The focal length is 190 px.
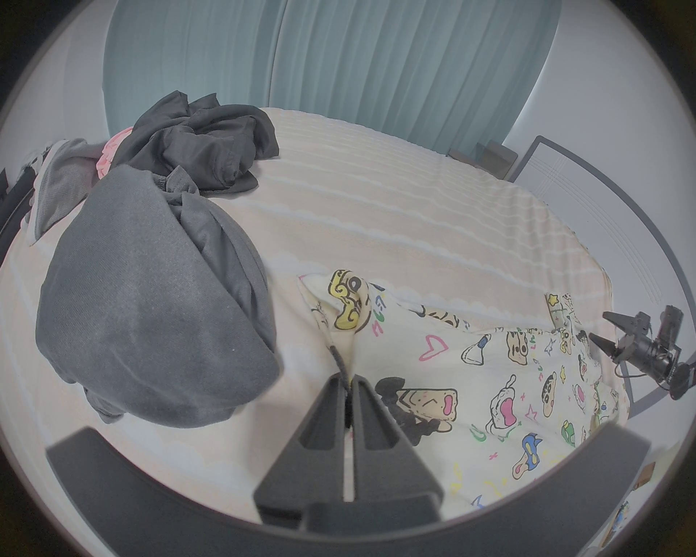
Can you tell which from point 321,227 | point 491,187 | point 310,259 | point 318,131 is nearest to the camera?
point 310,259

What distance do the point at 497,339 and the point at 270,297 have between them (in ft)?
0.64

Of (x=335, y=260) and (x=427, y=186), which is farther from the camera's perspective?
(x=427, y=186)

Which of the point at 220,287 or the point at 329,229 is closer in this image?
the point at 220,287

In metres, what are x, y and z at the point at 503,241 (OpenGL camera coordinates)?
(0.329, 0.079, -0.323)

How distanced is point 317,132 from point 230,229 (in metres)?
0.57

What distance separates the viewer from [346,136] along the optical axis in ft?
1.73

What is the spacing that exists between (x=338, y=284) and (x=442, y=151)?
5.336 feet

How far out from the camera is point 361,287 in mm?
124

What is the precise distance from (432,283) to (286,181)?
240 mm

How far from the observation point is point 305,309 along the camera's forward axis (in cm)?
13.0

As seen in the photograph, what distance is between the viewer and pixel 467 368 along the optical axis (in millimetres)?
116

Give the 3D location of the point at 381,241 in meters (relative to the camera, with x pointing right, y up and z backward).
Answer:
(0.039, 0.042, -0.207)

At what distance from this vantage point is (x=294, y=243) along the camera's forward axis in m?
0.17

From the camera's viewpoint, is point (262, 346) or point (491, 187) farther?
point (491, 187)

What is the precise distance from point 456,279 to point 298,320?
17.8 cm

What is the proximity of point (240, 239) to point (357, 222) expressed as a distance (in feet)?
0.46

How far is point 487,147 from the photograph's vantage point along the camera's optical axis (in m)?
1.04

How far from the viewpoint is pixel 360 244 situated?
196 millimetres

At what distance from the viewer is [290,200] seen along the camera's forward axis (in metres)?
0.22

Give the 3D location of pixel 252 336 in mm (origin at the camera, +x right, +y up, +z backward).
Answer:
(-42, -25, -76)

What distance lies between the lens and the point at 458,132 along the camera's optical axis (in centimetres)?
104.2

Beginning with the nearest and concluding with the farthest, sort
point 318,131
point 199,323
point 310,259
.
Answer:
1. point 199,323
2. point 310,259
3. point 318,131
